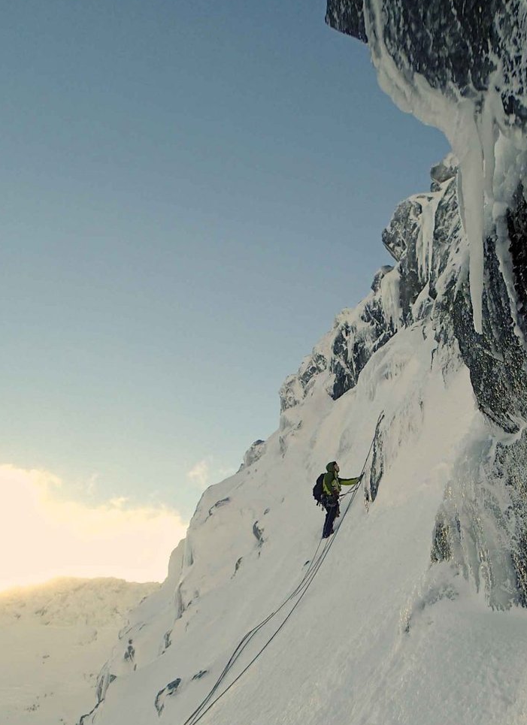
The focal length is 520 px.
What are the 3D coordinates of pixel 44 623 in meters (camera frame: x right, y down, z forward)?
(-23.79, 28.52, 56.70)

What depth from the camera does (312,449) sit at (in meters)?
22.6

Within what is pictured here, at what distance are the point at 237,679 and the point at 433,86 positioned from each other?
26.4ft

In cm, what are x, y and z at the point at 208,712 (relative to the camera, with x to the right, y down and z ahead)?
(-75, 484, 712)

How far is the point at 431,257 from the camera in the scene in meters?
18.1

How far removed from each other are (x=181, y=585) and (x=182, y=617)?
3485 millimetres

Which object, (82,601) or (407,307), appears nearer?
(407,307)

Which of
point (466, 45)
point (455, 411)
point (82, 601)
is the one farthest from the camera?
point (82, 601)

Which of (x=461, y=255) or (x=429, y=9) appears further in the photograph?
(x=461, y=255)

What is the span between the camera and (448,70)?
12.3 ft

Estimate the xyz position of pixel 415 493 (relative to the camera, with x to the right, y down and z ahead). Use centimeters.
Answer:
(240, 208, 816)

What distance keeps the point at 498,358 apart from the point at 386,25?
8.96ft

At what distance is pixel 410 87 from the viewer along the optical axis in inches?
164

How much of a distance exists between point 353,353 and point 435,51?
2040 cm

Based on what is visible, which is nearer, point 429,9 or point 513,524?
point 429,9

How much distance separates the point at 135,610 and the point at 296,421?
1631 centimetres

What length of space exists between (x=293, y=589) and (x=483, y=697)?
7473 millimetres

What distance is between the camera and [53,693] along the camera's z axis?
39459mm

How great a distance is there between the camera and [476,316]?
13.5 feet

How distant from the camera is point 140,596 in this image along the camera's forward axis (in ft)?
209

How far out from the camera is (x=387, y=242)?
78.6ft

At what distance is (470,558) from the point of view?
189 inches

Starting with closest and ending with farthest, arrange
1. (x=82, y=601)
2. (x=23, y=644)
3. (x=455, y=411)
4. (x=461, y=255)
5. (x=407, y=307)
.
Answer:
(x=461, y=255) → (x=455, y=411) → (x=407, y=307) → (x=23, y=644) → (x=82, y=601)
